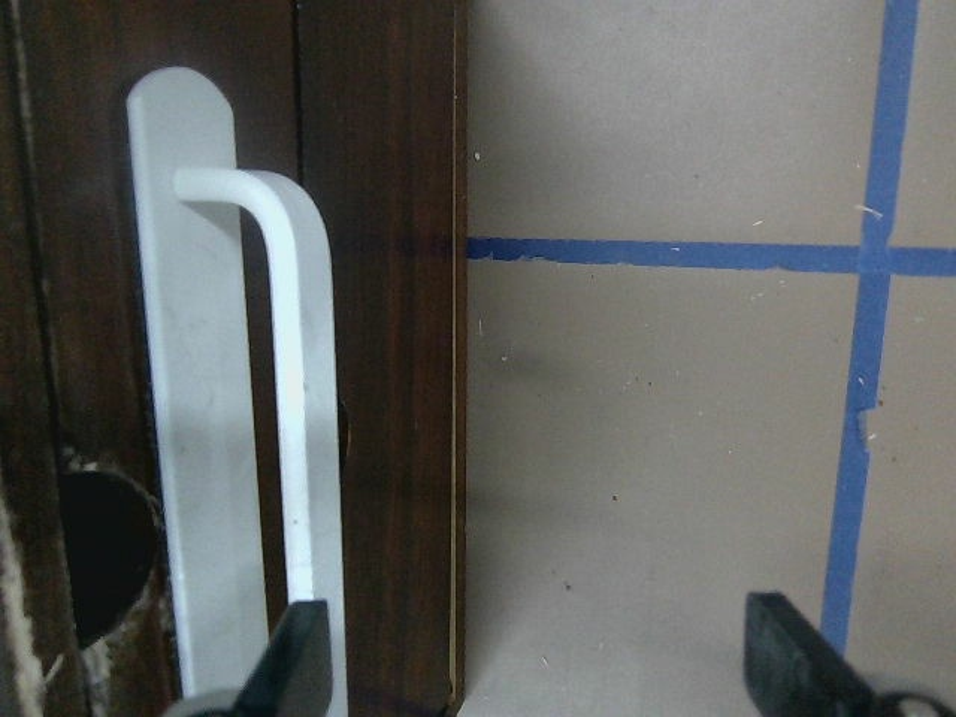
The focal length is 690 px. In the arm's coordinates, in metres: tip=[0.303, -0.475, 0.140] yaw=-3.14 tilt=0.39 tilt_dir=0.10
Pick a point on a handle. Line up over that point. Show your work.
Handle: pixel (190, 185)
Where the gripper would land: (643, 451)
Offset right in the image ≈ -0.067 m
Offset up in the image ≈ 0.098 m
Image right, in the arm's axes = (cos(yaw), sin(yaw)) = (cos(-3.14), sin(-3.14)) = (-1.000, -0.002)
Image up, in the arm's axes = (-sin(yaw), cos(yaw)) = (0.002, -1.000)
Move = offset right × image right + offset up × image up = -0.067 × (-1.000, -0.002) + 0.098 × (0.002, -1.000) = (0.067, -0.098) m
Target = tip + move = (0.303, -0.475) + (0.067, -0.098) = (0.370, -0.573) m
Distance to move = √(0.067² + (-0.098)²) = 0.119 m
Lined up to begin with (within 0.02 m)? 0.119 ≥ 0.02, so no
